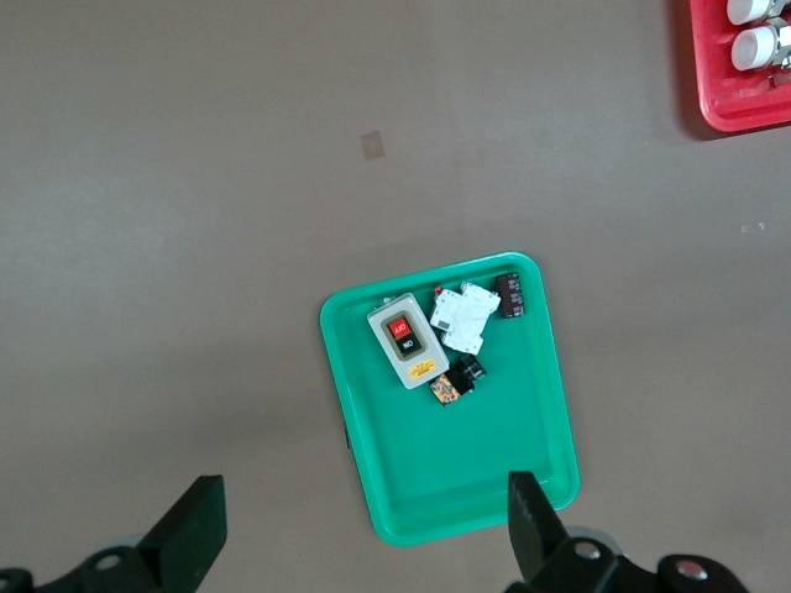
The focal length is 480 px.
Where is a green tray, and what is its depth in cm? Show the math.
Pixel: (435, 463)
Edge pixels: (423, 272), (485, 526)
Apparent size = √((485 − 423)² + (526 − 272)²) = 261 px
True size ≈ 32.7 cm
Depth = focal length × true size ÷ apparent size = 480 × 32.7 ÷ 261 = 60.1 cm
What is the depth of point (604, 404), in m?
0.601
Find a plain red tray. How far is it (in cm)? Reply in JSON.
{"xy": [739, 101], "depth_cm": 55.5}
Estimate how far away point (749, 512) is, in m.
0.630
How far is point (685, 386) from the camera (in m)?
0.600
